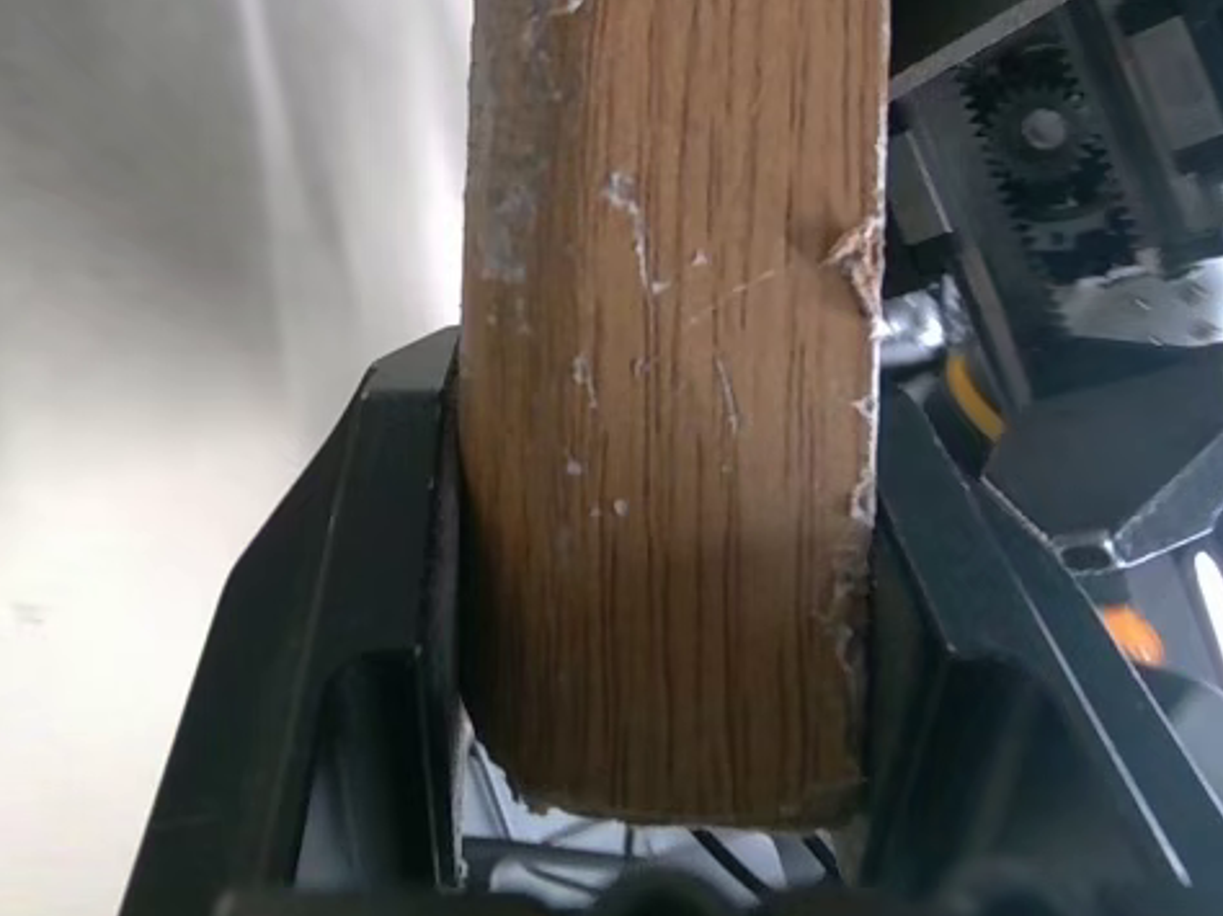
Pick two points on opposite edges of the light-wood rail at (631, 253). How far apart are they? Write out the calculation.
Physical size ≈ 2.7 cm
Endpoints: (466, 248), (881, 262)
Apparent size = √((881 − 466)² + (262 − 248)²) = 415 px
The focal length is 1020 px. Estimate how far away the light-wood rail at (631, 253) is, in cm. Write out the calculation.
Depth = focal length × physical size / apparent size = 1020 × 2.7 / 415 = 6.6 cm
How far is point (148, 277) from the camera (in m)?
0.17
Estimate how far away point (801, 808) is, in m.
0.07
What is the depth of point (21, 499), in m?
0.14
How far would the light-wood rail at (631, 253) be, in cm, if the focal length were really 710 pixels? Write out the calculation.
Depth = focal length × physical size / apparent size = 710 × 2.7 / 415 = 4.6 cm
